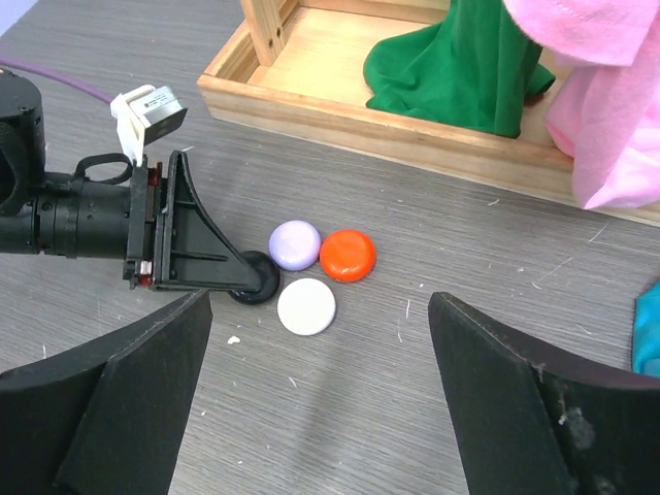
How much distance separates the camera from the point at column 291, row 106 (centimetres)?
41.1 centimetres.
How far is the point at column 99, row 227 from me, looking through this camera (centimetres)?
27.9 centimetres.
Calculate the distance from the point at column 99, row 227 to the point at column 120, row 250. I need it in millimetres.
22 millimetres.
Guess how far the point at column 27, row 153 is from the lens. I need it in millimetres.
236 millimetres.
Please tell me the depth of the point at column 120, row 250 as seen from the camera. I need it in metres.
0.292 metres.
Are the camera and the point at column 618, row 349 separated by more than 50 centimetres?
No.
